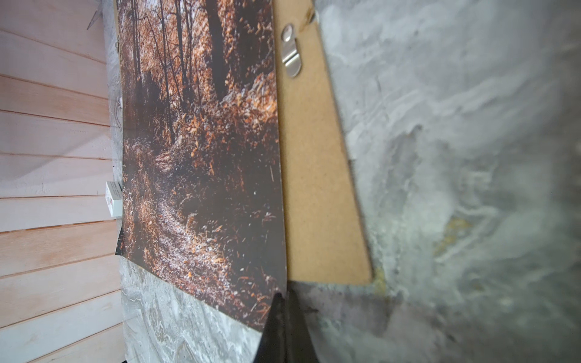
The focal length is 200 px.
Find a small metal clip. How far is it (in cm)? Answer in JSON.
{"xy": [291, 57], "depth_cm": 8.9}
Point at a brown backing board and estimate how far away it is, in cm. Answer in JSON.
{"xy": [327, 256], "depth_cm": 8.1}
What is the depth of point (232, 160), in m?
0.12
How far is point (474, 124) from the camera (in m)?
0.05
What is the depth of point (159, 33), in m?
0.18
